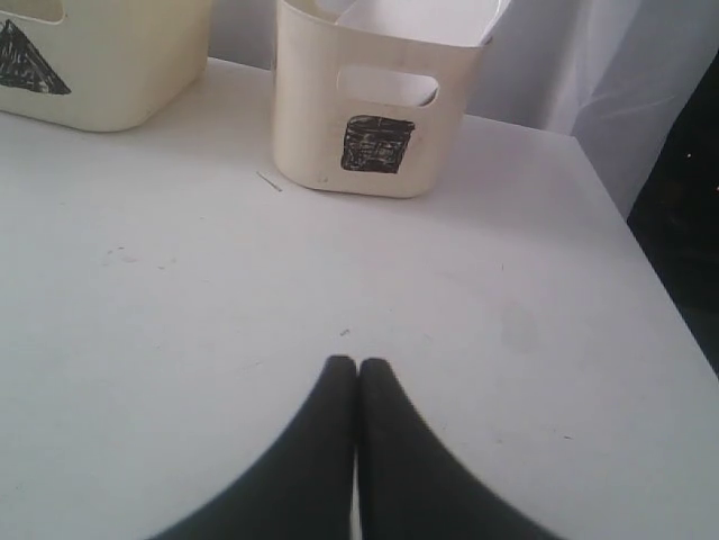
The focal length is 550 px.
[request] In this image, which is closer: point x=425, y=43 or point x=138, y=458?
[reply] Point x=138, y=458.
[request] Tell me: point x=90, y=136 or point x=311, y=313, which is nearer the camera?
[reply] Point x=311, y=313.
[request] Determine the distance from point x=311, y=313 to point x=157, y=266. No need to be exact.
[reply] Approx. 11 centimeters.
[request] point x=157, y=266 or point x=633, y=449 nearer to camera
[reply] Point x=633, y=449.
